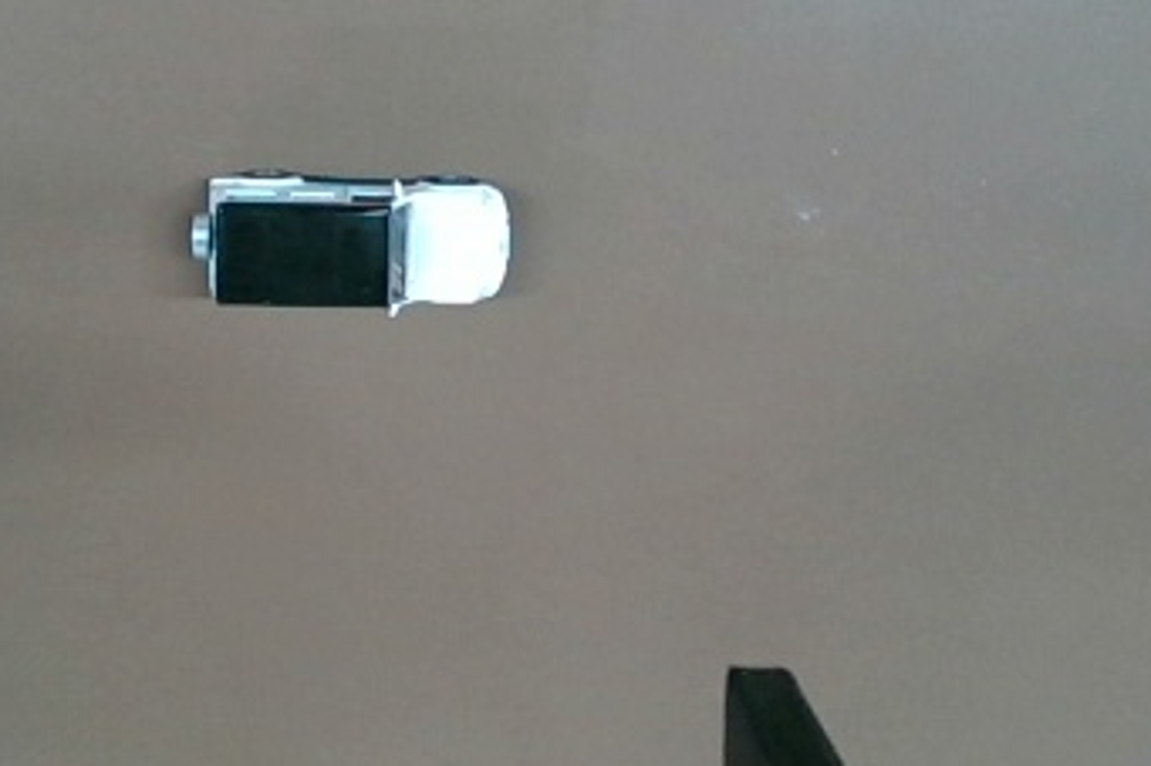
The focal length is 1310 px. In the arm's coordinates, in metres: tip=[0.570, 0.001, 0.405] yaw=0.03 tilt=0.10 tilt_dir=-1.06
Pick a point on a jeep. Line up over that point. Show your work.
Jeep: at (356, 244)
Where the gripper would land: (360, 191)
Gap right in the picture: about -0.002 m
Gap up in the picture: about -0.019 m
Picture right, in the arm's axes = (cos(yaw), sin(yaw)) = (cos(0.03), sin(0.03)) = (1.000, 0.030)
Picture up, in the arm's axes = (-sin(yaw), cos(yaw)) = (-0.030, 1.000)
Move = gap right * picture right + gap up * picture up = -0.002 * (1.000, 0.030) + (-0.019) * (-0.030, 1.000) = (-0.001, -0.019) m
New position = tip + move = (0.570, 0.001) + (-0.001, -0.019) = (0.569, -0.018) m
Length of the move = sqrt((-0.001)^2 + (-0.019)^2) = 0.019 m
Already lined up (within 0.02 m)? 0.019 < 0.02, so yes
